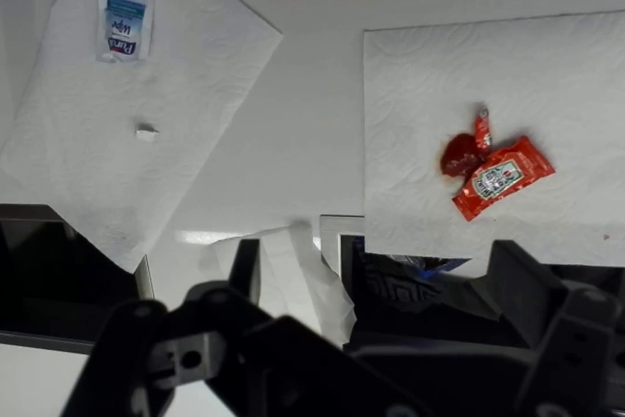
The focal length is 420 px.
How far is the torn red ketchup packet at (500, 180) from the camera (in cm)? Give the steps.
True span ~ 3.4 cm
Edges: (487, 157), (508, 194)
Span in pixels = sqrt((508 - 487)**2 + (194 - 157)**2) = 43 px
Depth = focal length * true span / span in pixels = 420 * 3.4 / 43 = 33.2 cm
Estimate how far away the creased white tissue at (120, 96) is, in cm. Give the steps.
True span ~ 18.3 cm
Edges: (40, 46), (209, 152)
Span in pixels = sqrt((209 - 40)**2 + (152 - 46)**2) = 199 px
Depth = focal length * true span / span in pixels = 420 * 18.3 / 199 = 38.6 cm
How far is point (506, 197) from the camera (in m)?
0.327
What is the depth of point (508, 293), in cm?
14.4
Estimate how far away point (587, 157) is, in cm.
30.3
